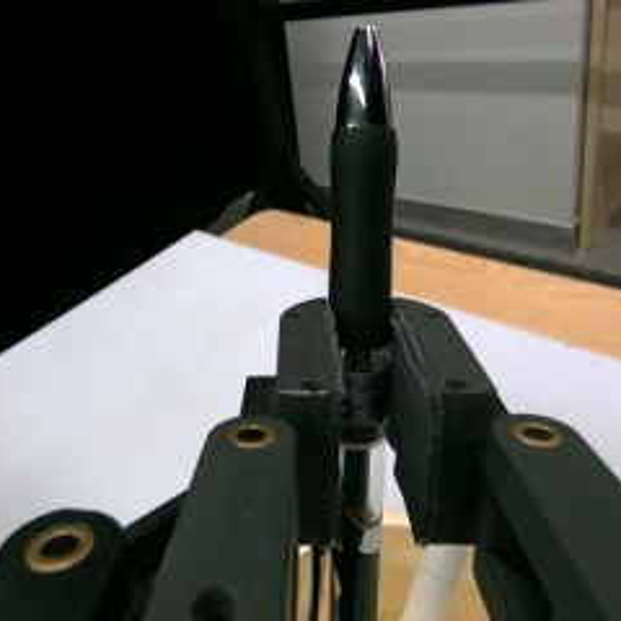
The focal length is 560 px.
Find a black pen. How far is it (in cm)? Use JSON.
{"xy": [366, 141], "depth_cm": 8.8}
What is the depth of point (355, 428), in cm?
9.0
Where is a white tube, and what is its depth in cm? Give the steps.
Pixel: (441, 562)
Edges: (414, 575), (453, 589)
Size in pixels = √((453 − 414)² + (589 − 575)²) = 41 px
Physical size ≈ 1.1 cm
Depth = focal length × physical size ÷ size in pixels = 560 × 1.1 ÷ 41 = 15.0 cm
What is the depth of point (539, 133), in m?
1.391
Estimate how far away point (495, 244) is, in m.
1.607
